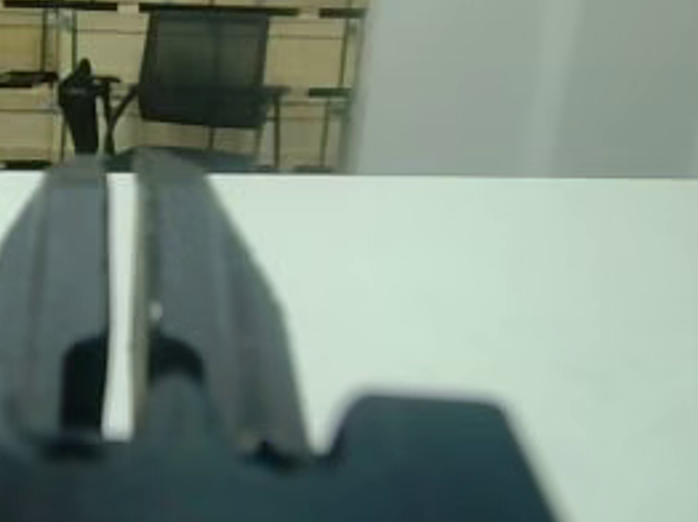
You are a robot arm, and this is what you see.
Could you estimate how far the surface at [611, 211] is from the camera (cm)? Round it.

Maybe 69 centimetres.

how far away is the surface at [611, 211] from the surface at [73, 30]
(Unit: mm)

I get 2396 millimetres.

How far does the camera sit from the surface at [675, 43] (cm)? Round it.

It's 327 centimetres away.

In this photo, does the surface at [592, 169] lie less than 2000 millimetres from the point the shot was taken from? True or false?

False

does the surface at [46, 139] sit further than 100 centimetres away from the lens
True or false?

True

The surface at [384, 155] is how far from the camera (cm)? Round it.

Its depth is about 302 centimetres.

